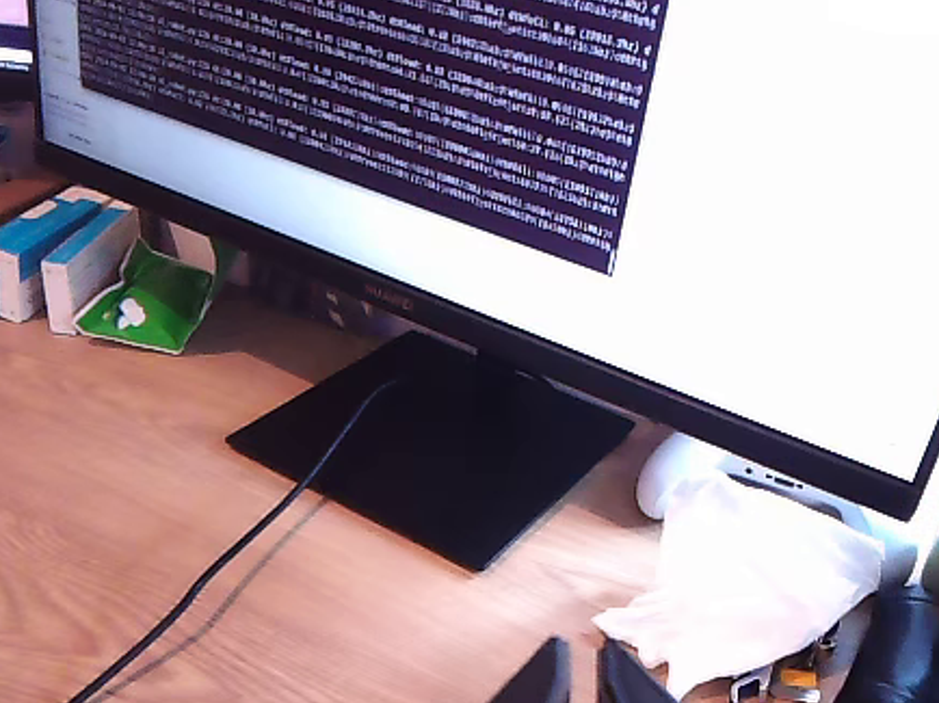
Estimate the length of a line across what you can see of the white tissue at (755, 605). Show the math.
Physical size ≈ 8.9 cm
Edges: (660, 546), (812, 641)
Size in the image = √((812 − 660)² + (641 − 546)²) = 179 px
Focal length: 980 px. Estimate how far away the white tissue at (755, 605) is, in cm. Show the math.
Distance from the camera = focal length × physical size / size in the image = 980 × 8.9 / 179 = 48.7 cm
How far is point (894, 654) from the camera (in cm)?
47.7
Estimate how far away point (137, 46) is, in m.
0.55
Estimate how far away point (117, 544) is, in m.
0.51
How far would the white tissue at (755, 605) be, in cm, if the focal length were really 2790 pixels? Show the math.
Distance from the camera = focal length × physical size / size in the image = 2790 × 8.9 / 179 = 138.7 cm
